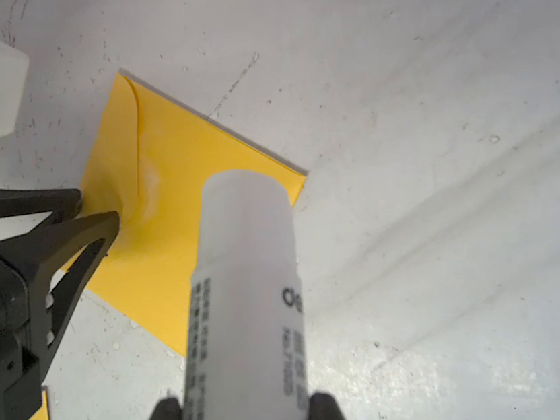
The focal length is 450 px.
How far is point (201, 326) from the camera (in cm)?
8.8
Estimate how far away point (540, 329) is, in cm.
18.7
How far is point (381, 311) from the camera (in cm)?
20.7
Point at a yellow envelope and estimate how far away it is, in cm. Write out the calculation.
Location: (161, 149)
Edge pixels: (112, 306), (213, 124)
Apparent size = √((213 - 112)² + (306 - 124)²) = 208 px
Real size ≈ 11.1 cm
Distance from the camera = focal length · real size / apparent size = 450 · 11.1 / 208 = 24.0 cm
